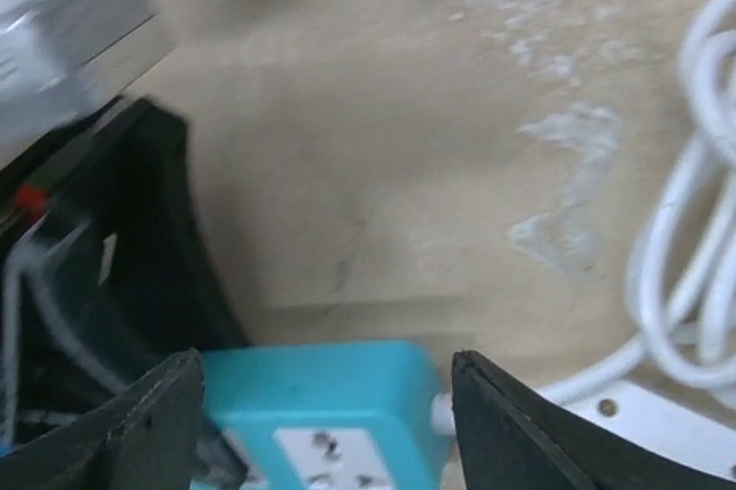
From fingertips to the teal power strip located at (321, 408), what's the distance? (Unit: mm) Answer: 75 mm.
